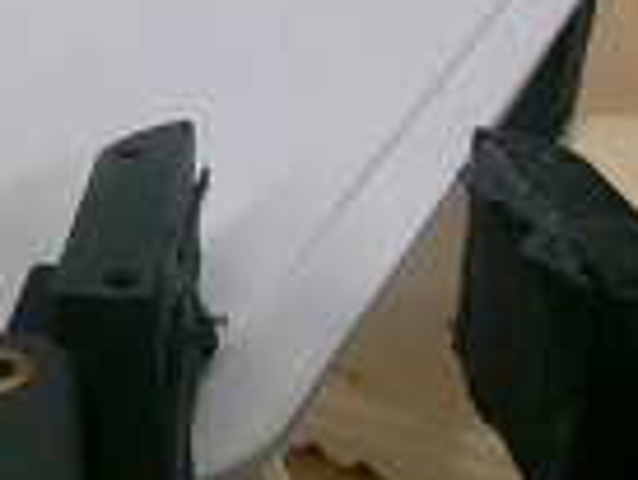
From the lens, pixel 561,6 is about 173 mm away.
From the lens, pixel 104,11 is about 138 mm away.
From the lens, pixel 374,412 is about 297 mm away.
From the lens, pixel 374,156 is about 134 mm away.
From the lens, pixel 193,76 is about 136 mm away.
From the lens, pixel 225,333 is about 108 mm away.
